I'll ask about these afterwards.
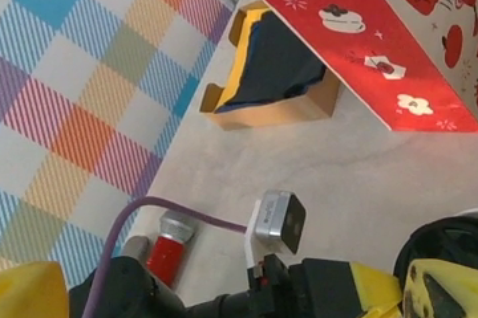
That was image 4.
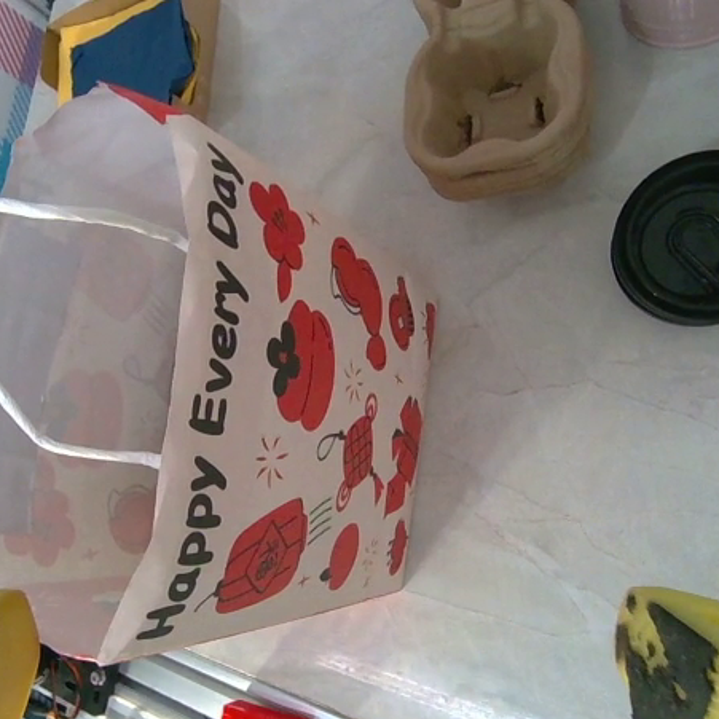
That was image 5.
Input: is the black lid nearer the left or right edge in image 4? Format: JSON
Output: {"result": "right"}
